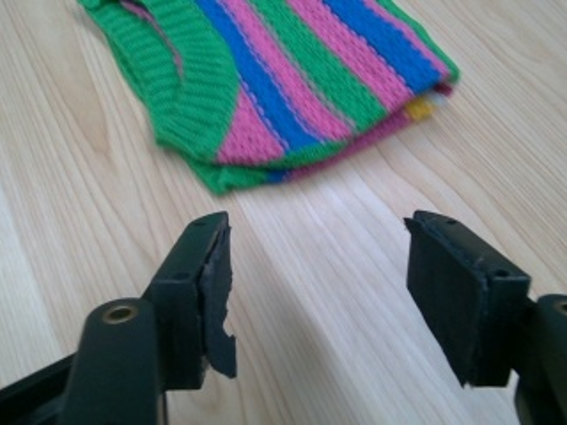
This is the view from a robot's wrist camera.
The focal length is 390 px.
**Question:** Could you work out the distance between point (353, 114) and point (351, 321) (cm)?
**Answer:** 8.4 centimetres or so.

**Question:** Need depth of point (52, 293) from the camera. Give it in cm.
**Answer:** 13.3 centimetres or so.

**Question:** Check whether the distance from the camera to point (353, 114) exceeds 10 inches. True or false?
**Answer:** false

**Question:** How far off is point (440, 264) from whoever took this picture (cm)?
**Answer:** The camera is 8.3 centimetres from point (440, 264).

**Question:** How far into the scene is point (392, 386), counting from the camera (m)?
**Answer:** 0.135 metres, roughly.

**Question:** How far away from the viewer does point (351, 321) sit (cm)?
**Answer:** I'd say 14.3 centimetres.

